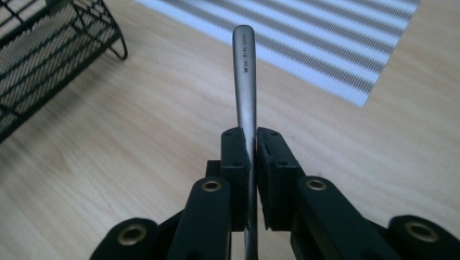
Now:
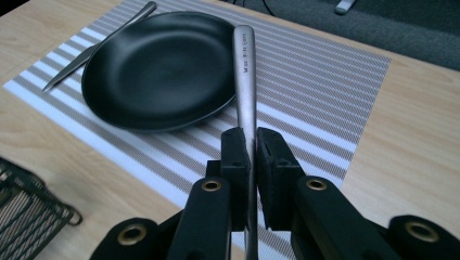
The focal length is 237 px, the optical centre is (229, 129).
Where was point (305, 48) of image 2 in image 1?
out of view
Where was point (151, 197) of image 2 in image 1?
[198, 38]
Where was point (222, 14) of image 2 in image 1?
out of view
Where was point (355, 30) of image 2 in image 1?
out of view
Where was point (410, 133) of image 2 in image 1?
out of view
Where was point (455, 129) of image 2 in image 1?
out of view
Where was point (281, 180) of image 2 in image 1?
on the gripper
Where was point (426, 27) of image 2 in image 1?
out of view
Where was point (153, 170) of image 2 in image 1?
[199, 16]
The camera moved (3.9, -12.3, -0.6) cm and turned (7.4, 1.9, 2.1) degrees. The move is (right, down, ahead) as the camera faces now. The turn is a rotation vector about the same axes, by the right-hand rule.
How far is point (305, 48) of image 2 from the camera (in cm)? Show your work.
Same point in image 1: out of view, so can't triangulate
Depth ≈ 33.3 cm
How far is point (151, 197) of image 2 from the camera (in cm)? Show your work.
Same point in image 1: (198, 38)
Lens distortion: small
With the camera's turn undone = (198, 38) rotated by (-7.4, -1.9, -2.1) degrees = (189, 73)
Disparity in y = 73 − 197 = -124 px
Pixels from centre = 73 − 129 = -56 px
Depth = (focal length × move down − pixels from centre × move ahead) / disparity = (237 × (-12.3) − (-56) × (-0.6)) / (-124) = (-2915.1 − 33.6) / (-124) = -2948.7 / (-124) = 23.8 cm
